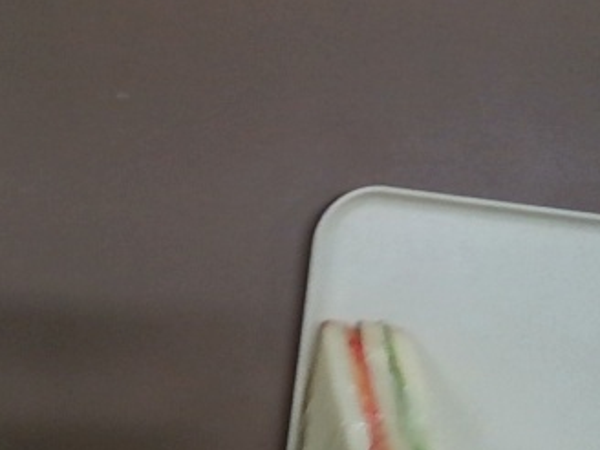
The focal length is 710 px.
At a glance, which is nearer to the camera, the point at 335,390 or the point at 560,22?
the point at 335,390

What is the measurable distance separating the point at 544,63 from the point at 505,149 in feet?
0.179

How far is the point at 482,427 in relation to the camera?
0.396 metres

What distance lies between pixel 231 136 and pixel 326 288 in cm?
10.0

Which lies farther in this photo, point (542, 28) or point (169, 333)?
point (542, 28)

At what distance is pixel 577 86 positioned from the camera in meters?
0.416

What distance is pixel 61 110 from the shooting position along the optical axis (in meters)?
0.390

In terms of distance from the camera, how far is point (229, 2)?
1.319 feet

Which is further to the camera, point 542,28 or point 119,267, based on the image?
point 542,28

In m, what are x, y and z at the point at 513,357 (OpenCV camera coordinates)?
(0.120, 0.075, 0.401)

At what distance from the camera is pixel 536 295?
404 millimetres

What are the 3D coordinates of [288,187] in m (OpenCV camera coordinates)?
(-0.007, -0.020, 0.398)

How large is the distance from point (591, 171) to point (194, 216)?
0.743 ft

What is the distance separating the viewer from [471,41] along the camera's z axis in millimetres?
412

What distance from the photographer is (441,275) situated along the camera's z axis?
1.313 ft

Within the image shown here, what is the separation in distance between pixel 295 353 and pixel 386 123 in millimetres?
139

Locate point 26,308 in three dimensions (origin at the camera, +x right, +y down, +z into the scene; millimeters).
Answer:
(-150, 46, 381)

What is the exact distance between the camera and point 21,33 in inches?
15.40

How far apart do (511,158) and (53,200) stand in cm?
25.7

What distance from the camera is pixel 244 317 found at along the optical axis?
39.1 centimetres

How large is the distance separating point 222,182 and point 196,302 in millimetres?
68
